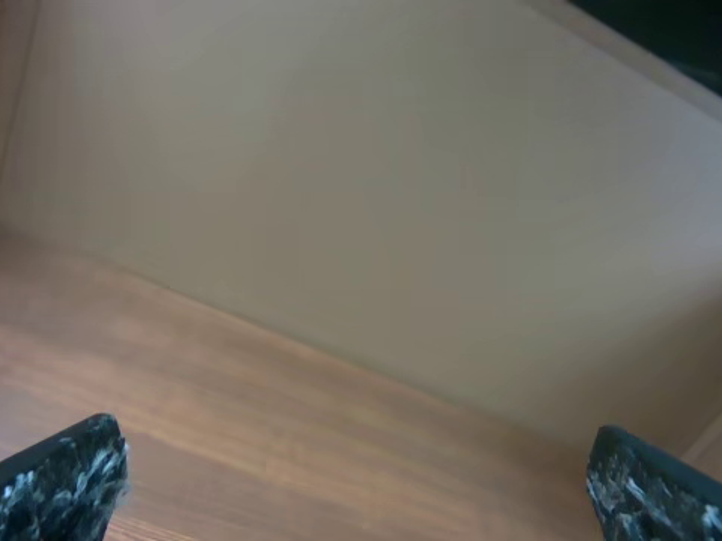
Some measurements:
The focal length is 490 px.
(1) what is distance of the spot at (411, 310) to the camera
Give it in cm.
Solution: About 100.9 cm
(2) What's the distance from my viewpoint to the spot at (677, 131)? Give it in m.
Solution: About 0.873 m
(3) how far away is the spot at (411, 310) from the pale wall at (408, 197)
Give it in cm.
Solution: About 23.7 cm
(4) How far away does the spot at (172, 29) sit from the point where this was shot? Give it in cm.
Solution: About 80.8 cm
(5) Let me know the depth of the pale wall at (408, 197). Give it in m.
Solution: About 0.919 m
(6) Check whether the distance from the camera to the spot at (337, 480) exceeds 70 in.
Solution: No
